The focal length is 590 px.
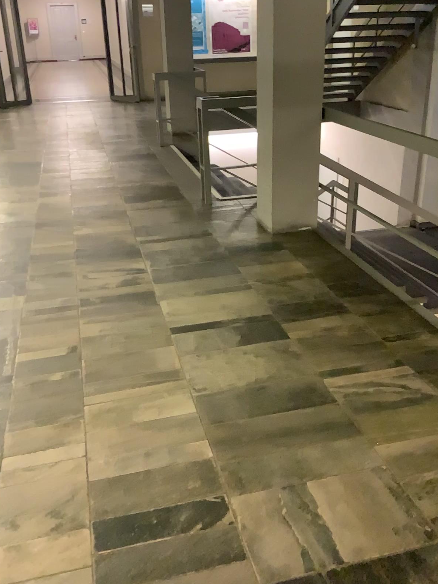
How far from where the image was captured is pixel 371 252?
3.75 meters

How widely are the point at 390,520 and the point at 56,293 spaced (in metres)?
2.36

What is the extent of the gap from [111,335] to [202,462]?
3.63ft

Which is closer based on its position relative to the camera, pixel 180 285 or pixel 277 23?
pixel 180 285

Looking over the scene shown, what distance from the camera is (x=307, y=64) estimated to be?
13.2 ft

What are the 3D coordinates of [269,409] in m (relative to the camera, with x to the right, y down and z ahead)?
(0.21, 0.48, 2.44)

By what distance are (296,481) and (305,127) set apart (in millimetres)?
2865

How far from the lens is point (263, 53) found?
156 inches

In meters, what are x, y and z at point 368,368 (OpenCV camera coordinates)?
(0.69, 0.35, 2.70)

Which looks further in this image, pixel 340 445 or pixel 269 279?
pixel 269 279

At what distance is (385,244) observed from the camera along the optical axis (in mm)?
3696

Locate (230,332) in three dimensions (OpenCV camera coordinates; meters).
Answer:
(0.06, 0.21, 3.05)

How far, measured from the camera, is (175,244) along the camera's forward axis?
169 inches

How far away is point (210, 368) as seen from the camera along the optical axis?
108 inches

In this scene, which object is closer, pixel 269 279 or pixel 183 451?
pixel 183 451

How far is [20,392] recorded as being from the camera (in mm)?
2597

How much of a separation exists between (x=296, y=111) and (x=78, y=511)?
3136 mm

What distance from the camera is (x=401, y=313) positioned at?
3.17 m

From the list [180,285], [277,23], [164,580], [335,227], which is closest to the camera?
[164,580]

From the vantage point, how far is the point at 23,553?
1.80 m

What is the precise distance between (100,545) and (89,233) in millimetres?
3034

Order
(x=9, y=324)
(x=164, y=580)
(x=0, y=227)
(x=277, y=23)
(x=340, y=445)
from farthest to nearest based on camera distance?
(x=0, y=227)
(x=277, y=23)
(x=9, y=324)
(x=340, y=445)
(x=164, y=580)

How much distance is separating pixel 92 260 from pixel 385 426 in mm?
2393
